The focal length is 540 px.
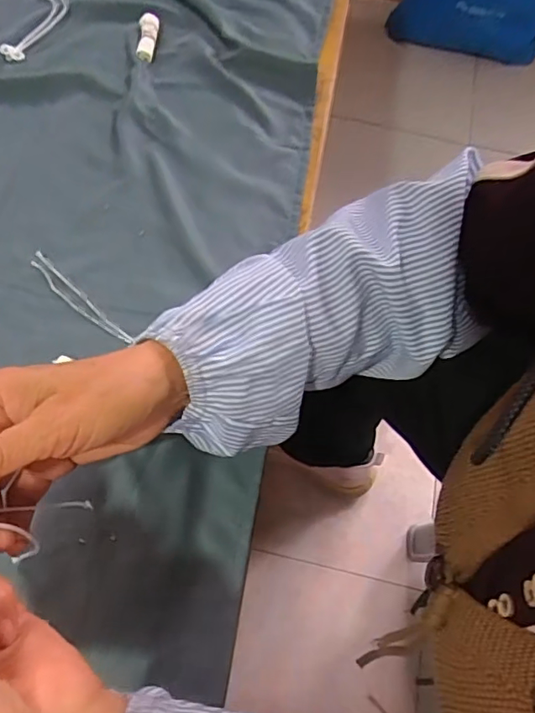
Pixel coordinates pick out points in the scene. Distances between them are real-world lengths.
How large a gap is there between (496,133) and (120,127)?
4.022 feet

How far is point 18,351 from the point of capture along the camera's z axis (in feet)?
1.357

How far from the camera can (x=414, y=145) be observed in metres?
1.409

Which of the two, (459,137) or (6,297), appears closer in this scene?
(6,297)

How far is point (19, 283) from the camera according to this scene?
0.444 m

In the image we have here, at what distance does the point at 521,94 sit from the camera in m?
1.576

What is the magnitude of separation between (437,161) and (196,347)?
131.3 centimetres

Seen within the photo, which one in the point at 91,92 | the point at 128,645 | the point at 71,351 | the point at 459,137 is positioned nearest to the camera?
the point at 128,645

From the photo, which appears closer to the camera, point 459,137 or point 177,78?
point 177,78

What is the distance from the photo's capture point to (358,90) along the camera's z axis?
1.403m

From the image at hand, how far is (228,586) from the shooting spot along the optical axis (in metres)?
0.344

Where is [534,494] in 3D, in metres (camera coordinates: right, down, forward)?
(0.131, 0.070, 0.269)

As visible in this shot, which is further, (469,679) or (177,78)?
(177,78)

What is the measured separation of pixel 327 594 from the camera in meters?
0.805

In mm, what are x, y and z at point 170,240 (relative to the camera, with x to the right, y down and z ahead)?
(-86, -97, 478)

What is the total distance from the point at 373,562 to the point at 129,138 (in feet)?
2.225

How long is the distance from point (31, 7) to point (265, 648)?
0.869m

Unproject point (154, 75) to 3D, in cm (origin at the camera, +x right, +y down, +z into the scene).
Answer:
(-11.8, -28.3, 58.7)

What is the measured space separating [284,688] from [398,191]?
26.86 inches

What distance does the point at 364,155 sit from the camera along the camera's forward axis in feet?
4.551

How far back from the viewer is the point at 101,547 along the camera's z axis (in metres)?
0.336

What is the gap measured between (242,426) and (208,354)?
47 millimetres

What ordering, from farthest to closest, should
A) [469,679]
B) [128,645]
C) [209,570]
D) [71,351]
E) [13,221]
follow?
[13,221], [71,351], [209,570], [128,645], [469,679]
